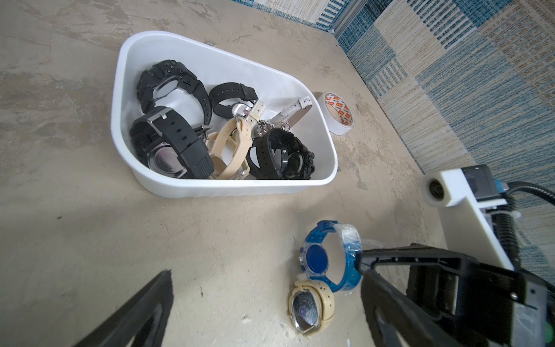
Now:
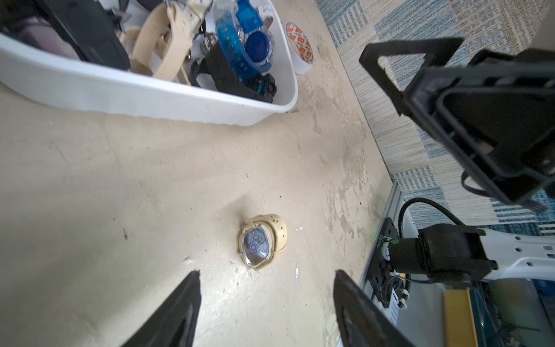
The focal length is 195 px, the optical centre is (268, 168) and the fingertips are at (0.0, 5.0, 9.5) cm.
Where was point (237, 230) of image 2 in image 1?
[287, 292]
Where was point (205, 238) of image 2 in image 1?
[259, 298]
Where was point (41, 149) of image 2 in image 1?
[156, 226]
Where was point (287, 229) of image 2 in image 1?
[334, 298]
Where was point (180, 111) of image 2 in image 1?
[242, 192]
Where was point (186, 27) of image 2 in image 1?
[248, 132]
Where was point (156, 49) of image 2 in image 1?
[227, 143]
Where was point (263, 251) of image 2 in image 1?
[311, 316]
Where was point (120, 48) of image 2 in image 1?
[209, 161]
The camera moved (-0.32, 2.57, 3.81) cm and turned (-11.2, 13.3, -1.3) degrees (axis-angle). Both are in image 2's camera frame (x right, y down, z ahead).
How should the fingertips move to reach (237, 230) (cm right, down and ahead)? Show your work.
Match in image 1: (287, 292)
Lens distortion: small, but non-square pixels can throw off triangulation
Depth: about 19.5 cm
Right of the camera: about -3.1 cm
Down from the camera: about 5.9 cm
From the fingertips = (right, down, depth) - fingertips = (-3.1, 5.9, 19.5) - (0.0, 5.0, 9.5) = (-3.1, 0.9, 10.0) cm
Between the fingers? no
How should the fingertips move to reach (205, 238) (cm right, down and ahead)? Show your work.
Match in image 1: (259, 298)
Lens distortion: small, but non-square pixels can throw off triangulation
Depth: about 17.2 cm
Right of the camera: about -5.5 cm
Down from the camera: about 5.8 cm
From the fingertips = (right, down, depth) - fingertips = (-5.5, 5.8, 17.2) - (0.0, 5.0, 9.5) = (-5.5, 0.8, 7.7) cm
Between the fingers? no
